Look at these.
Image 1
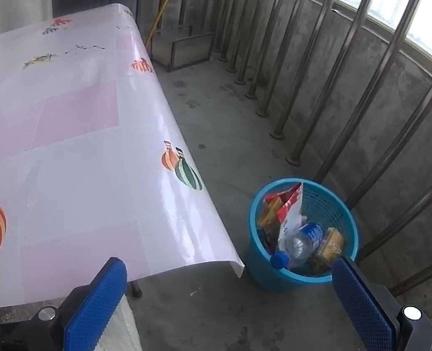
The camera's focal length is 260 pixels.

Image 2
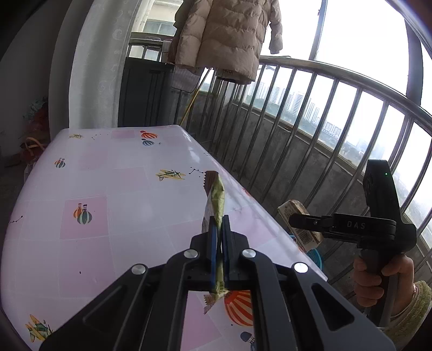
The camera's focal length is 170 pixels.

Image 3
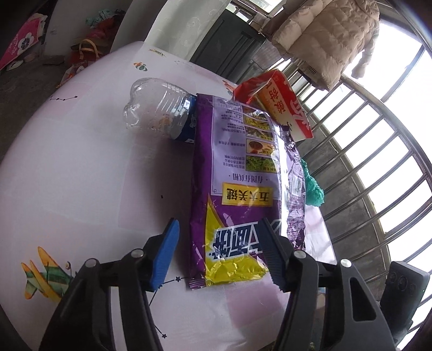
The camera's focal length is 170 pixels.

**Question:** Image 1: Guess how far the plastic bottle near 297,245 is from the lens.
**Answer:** Around 39.6 cm

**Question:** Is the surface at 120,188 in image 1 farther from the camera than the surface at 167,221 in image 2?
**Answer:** No

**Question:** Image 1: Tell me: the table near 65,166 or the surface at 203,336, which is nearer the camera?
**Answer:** The table near 65,166

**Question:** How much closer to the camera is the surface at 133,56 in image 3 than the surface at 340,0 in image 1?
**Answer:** 29.2 cm

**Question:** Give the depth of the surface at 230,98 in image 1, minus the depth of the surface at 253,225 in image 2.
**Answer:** 81.2 cm

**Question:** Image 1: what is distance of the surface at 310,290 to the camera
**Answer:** Around 57.4 cm

